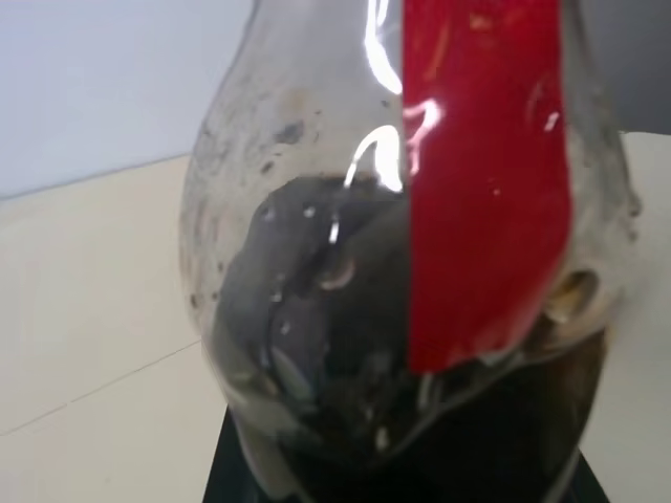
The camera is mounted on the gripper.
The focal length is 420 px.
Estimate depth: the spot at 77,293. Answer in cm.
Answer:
Around 29.6 centimetres.
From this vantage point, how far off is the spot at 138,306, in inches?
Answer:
The camera is 10.9 inches from the spot at 138,306.
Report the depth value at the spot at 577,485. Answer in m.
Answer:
Close to 0.061 metres.
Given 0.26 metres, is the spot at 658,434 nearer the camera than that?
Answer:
yes
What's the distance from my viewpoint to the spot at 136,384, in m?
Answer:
Close to 0.217 metres.
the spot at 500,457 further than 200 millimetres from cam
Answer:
no
